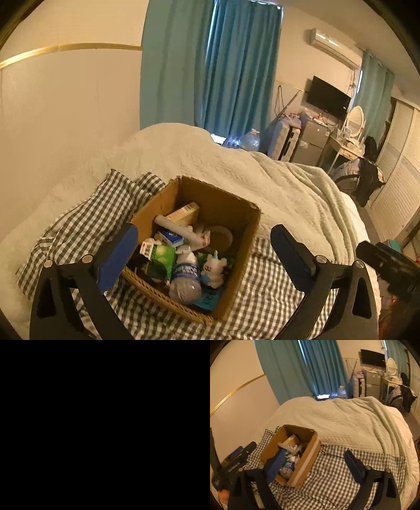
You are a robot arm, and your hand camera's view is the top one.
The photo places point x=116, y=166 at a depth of 49.9 cm.
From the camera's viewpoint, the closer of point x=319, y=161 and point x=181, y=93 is point x=181, y=93.
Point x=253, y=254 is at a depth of 41.2 cm.
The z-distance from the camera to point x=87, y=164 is 46.2 cm.
